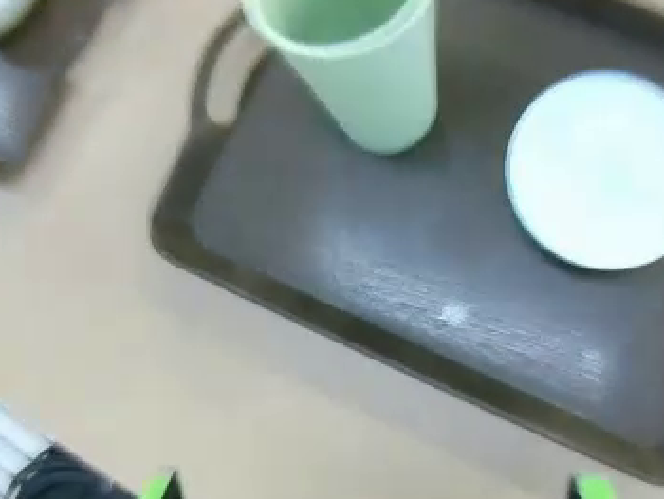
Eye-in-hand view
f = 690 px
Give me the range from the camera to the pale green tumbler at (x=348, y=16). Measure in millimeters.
About 377 millimeters

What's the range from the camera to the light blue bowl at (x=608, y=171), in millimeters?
About 379 millimeters

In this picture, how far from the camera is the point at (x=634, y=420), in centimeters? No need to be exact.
About 38 centimeters

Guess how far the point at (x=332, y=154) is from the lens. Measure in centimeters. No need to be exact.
About 46 centimeters

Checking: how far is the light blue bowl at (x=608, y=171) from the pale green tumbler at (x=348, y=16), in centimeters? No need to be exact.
About 17 centimeters

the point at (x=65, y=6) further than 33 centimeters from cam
Yes

